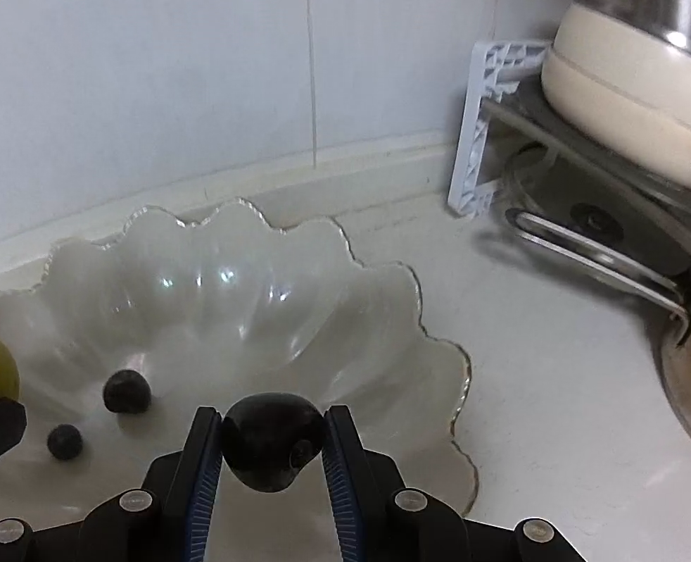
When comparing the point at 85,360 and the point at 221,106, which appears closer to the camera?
the point at 85,360

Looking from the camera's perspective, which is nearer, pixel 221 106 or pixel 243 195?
pixel 221 106

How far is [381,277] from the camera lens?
0.809ft

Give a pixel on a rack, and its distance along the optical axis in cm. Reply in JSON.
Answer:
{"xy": [582, 158], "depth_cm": 24.5}

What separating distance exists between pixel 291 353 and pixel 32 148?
0.762 ft

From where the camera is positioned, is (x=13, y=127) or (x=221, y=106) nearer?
(x=13, y=127)

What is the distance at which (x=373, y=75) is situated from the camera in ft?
1.09

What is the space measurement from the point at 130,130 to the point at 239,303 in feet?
0.49

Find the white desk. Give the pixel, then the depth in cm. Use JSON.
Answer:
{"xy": [582, 452], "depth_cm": 23.7}

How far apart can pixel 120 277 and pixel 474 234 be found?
0.30 m

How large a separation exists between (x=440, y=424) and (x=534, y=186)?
29.5cm

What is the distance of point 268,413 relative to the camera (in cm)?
11.0

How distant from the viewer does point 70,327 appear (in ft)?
0.79

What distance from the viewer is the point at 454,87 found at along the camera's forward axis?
1.225 ft

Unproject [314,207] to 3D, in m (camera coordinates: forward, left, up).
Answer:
(0.374, 0.026, 0.064)

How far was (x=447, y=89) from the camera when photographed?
37.3 centimetres

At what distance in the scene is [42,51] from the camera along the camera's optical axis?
7.86 inches

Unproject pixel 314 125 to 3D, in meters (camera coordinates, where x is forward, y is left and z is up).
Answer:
(0.339, 0.022, 0.127)

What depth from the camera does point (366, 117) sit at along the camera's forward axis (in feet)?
1.17
